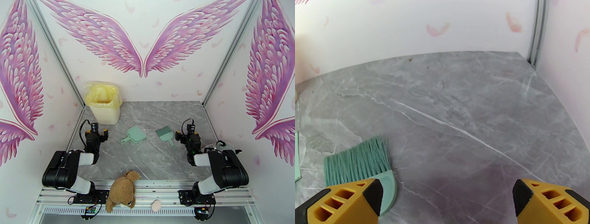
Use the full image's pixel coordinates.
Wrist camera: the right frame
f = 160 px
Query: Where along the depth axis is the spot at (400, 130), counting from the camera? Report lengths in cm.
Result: 23.2cm
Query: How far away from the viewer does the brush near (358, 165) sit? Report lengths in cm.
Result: 18.7cm
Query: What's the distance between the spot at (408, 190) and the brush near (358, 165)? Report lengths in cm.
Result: 8.8cm
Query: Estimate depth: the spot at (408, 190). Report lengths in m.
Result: 0.165m
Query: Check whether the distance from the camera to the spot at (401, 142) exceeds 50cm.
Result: No
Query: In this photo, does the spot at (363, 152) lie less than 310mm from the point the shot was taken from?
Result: Yes
